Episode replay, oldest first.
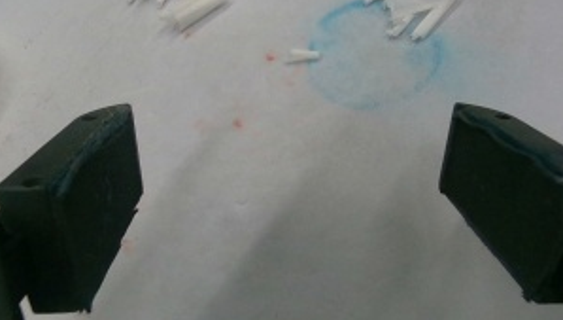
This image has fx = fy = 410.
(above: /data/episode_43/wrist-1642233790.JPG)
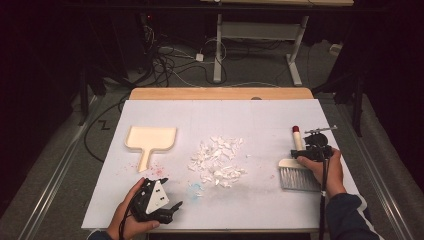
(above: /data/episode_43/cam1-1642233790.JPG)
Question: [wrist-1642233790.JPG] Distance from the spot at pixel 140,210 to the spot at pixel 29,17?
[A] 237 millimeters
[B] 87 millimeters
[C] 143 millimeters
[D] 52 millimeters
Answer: C

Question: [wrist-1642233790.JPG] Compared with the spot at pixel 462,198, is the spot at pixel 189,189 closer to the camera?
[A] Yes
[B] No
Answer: B

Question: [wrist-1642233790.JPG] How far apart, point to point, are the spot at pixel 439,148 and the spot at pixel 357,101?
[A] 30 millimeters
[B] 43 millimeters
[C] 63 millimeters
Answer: A

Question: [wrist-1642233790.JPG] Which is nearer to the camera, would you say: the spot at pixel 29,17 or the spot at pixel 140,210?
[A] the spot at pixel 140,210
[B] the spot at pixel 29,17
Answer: A

